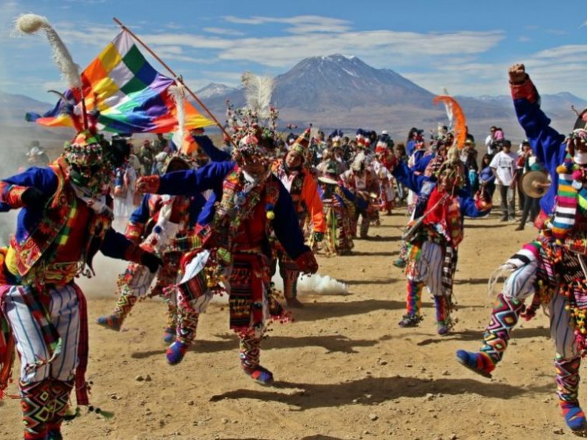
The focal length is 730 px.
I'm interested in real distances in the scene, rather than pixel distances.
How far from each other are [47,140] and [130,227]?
210ft

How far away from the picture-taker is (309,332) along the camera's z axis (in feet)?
27.2

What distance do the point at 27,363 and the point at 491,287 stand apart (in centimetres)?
318

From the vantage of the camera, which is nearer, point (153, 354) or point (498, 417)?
point (498, 417)

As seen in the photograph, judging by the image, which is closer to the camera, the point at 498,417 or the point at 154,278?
the point at 498,417

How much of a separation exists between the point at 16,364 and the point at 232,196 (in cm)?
285

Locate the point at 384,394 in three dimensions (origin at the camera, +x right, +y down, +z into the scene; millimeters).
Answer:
(780, 1490, 6266)

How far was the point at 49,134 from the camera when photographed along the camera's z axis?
71.7m

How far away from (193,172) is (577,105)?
9.89 feet

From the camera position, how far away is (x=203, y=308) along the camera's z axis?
6445 mm

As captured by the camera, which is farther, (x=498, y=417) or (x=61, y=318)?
(x=498, y=417)

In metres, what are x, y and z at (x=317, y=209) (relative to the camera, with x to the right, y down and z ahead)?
(0.25, -0.11, 7.68)

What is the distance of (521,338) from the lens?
25.9ft

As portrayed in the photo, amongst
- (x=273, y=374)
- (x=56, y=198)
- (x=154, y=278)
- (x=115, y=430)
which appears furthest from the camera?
(x=154, y=278)

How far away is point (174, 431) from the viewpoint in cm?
543

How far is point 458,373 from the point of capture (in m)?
6.75

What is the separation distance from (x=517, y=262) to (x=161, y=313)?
521cm

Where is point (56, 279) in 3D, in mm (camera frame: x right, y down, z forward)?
(-1455, 364, 4488)

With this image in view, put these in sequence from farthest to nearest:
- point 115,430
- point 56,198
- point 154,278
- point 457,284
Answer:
point 457,284
point 154,278
point 115,430
point 56,198

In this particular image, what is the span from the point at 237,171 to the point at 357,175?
404 inches

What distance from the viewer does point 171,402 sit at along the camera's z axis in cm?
602

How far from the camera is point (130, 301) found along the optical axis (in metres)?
7.85

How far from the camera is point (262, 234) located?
6090 mm
